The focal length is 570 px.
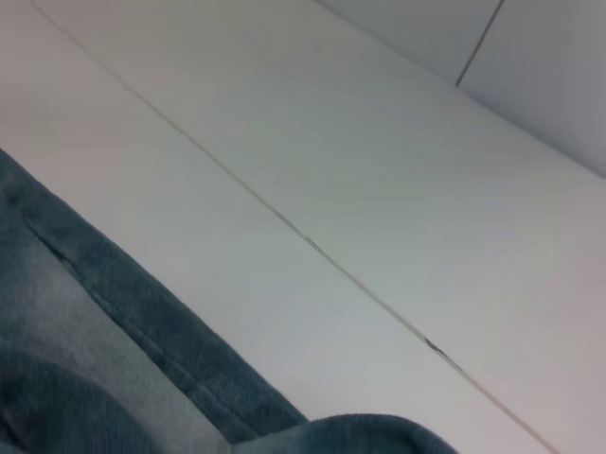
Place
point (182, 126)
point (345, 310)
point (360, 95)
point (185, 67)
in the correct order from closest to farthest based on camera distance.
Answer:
point (345, 310), point (182, 126), point (185, 67), point (360, 95)

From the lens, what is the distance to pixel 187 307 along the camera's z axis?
0.304 metres

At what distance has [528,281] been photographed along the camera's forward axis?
0.473 meters

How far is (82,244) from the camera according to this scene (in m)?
0.318

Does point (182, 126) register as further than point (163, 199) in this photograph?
Yes

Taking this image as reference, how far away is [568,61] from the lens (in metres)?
0.784

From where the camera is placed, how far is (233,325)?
30.4cm

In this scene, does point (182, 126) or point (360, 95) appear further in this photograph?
point (360, 95)

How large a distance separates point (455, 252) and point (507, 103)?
17.98 inches

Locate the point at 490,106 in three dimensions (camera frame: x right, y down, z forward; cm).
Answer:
(27.0, -18.2, 85.7)

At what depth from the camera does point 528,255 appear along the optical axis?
514 mm

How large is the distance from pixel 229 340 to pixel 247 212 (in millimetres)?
130

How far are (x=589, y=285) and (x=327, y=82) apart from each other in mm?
392

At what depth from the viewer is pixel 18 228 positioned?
319mm

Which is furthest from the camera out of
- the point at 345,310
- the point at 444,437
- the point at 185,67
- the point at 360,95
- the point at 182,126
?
the point at 360,95

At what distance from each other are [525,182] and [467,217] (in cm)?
18.8

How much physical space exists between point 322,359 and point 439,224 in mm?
234

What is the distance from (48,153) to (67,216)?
0.070 m

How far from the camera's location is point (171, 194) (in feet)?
1.279

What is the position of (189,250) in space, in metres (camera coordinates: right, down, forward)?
(-0.072, 0.013, 0.346)

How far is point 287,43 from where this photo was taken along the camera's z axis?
81.0cm

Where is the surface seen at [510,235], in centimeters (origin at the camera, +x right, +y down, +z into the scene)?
(18.9, 0.6, 53.9)
